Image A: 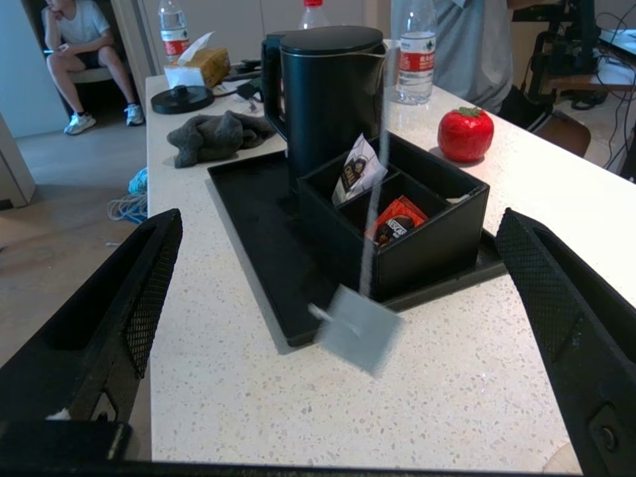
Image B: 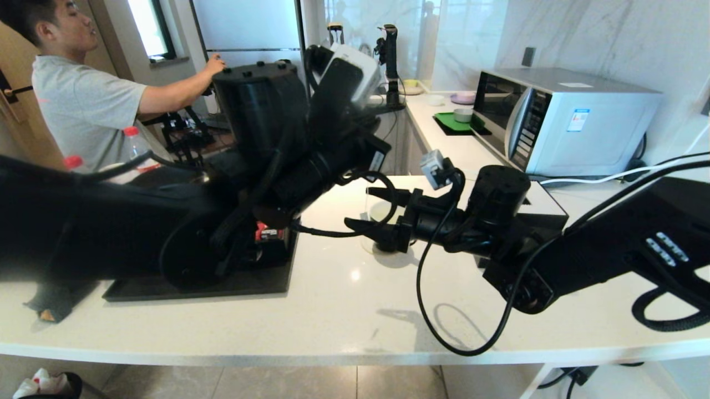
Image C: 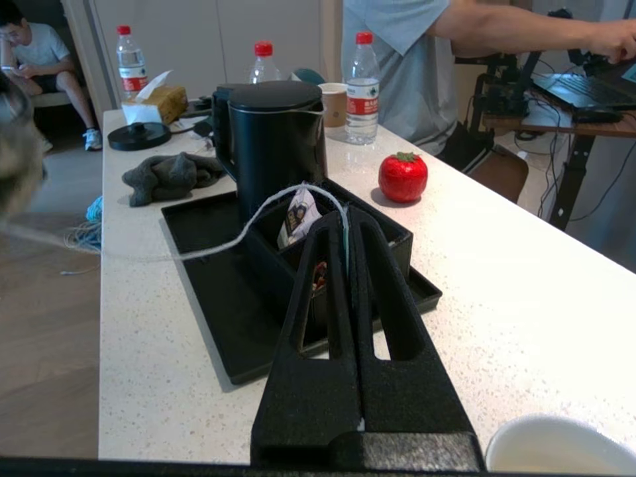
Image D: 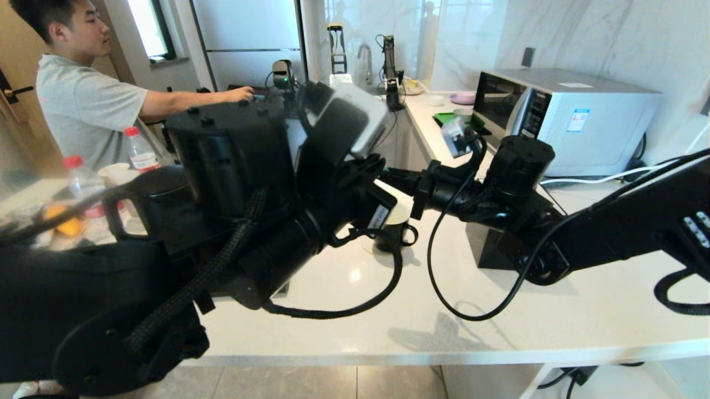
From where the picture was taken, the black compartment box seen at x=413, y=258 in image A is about 15.3 in away.
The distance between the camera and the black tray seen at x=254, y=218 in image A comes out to 21.4 in.
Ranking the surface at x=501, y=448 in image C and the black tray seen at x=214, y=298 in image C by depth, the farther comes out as the black tray seen at x=214, y=298 in image C.
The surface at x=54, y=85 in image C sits 128.9 in from the camera.
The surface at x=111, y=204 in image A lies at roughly 92.2 in from the camera.
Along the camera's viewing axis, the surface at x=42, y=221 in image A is 90.2 in out.
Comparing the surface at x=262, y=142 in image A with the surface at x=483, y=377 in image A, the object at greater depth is the surface at x=262, y=142 in image A.
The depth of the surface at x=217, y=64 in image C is 83.0 in.
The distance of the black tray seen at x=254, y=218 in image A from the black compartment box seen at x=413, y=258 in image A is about 9.1 in.
